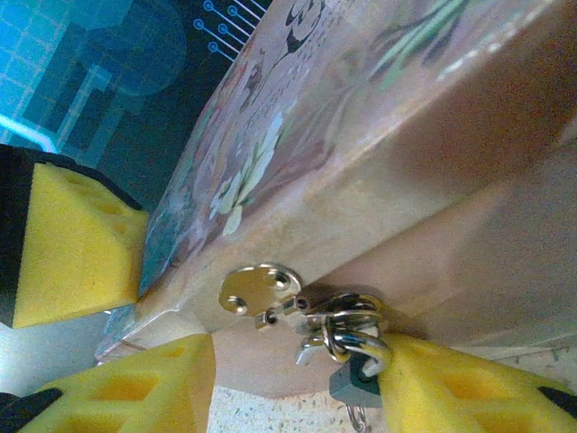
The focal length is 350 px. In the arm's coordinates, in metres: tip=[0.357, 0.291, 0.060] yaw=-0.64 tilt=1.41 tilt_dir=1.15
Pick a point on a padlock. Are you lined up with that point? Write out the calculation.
Padlock: pixel (350, 383)
Going straight down, the gripper lands at: (295, 351)
Offset right in the image ≈ 0.009 m
Offset up in the image ≈ -0.010 m
Image right, in the arm's axes = (cos(yaw), sin(yaw)) = (cos(-0.64), sin(-0.64)) = (0.802, -0.597)
Image up, in the arm's axes = (-sin(yaw), cos(yaw)) = (0.597, 0.802)
Move = offset right · image right + offset up · image up = 0.009 · (0.802, -0.597) + (-0.010) · (0.597, 0.802) = (0.001, -0.013) m
Target = tip + move = (0.357, 0.291) + (0.001, -0.013) = (0.358, 0.278) m
Distance to move = √(0.001² + (-0.013)²) = 0.013 m
Lined up (within 0.02 m)? 0.013 < 0.02, so yes
